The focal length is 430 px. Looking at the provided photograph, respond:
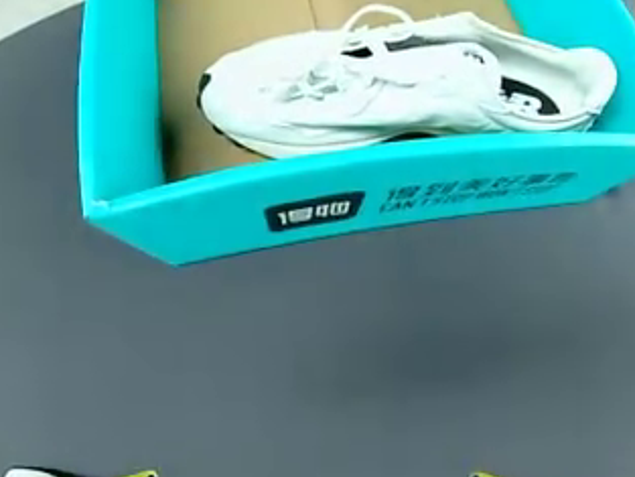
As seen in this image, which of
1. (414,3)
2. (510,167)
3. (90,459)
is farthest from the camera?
(414,3)

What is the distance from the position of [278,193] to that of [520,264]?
22.1 centimetres

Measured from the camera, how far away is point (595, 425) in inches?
11.73

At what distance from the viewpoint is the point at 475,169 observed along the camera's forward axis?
0.22 metres

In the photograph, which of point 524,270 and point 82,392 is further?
point 524,270

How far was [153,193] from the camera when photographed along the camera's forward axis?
0.18 meters

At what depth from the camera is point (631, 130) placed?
10.32 inches

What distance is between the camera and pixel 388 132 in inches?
11.07

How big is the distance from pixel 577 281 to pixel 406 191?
0.663 feet

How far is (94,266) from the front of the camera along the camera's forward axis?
1.022ft

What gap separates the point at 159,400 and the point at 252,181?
201mm

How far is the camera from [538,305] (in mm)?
318

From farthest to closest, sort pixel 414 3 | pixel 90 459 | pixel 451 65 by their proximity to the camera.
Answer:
pixel 414 3 > pixel 90 459 > pixel 451 65

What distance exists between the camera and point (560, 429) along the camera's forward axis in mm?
297

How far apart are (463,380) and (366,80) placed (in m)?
0.23

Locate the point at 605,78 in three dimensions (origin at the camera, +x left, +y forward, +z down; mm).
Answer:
(-196, 234, -123)

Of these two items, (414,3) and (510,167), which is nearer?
(510,167)

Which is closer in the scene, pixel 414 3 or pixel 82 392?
pixel 82 392

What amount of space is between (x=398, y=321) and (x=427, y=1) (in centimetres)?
31.5

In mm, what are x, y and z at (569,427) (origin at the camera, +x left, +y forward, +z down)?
(-222, 297, 153)

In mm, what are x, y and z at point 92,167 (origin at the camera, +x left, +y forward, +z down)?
(106, 182, -38)

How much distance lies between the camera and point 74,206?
12.67 inches

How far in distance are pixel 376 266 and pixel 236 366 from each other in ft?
0.42
